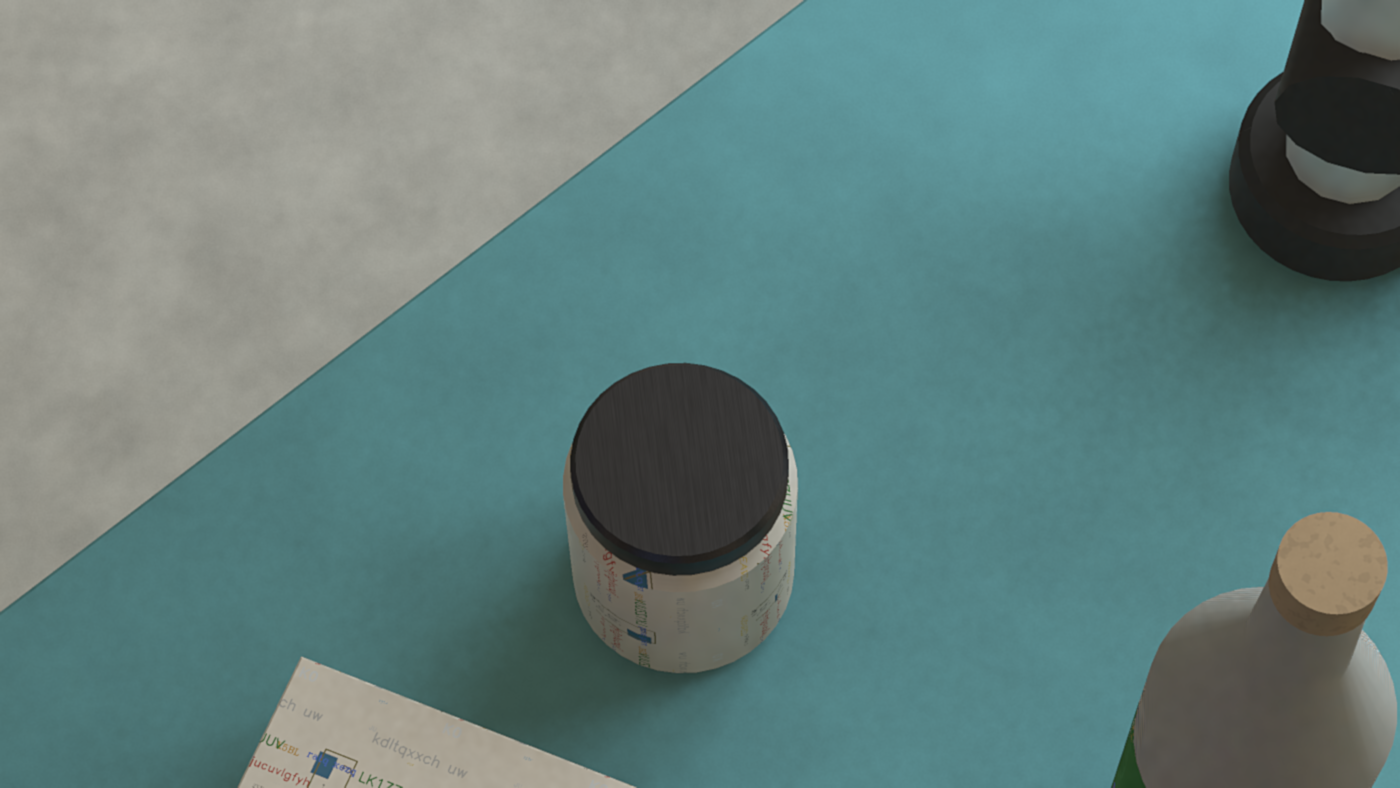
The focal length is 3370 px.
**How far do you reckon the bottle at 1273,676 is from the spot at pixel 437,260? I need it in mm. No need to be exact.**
1244

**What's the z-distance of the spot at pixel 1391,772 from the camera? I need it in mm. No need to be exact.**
1209

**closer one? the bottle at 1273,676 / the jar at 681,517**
bottle

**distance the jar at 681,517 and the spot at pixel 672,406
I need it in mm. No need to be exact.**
41

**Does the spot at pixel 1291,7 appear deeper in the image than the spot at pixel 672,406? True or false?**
true

